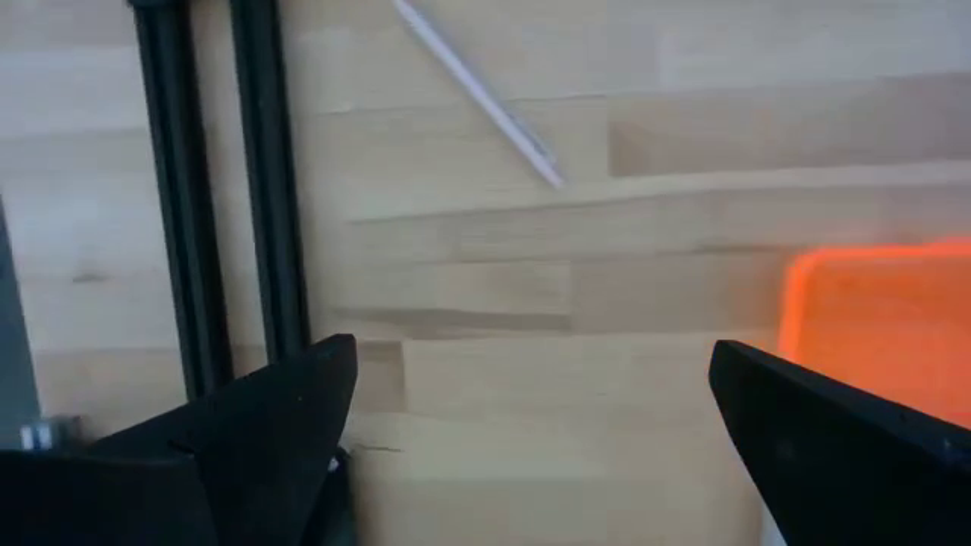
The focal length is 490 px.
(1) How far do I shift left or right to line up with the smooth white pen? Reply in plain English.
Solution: It's 17 mm to the right.
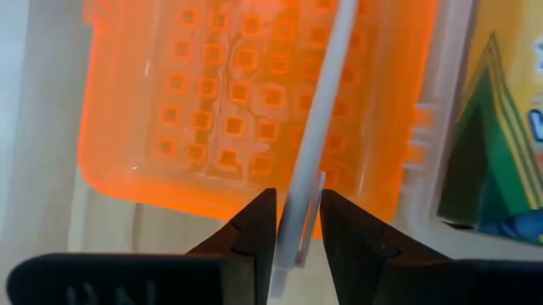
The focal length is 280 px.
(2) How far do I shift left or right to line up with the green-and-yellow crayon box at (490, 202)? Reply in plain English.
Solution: It's 64 mm to the right.
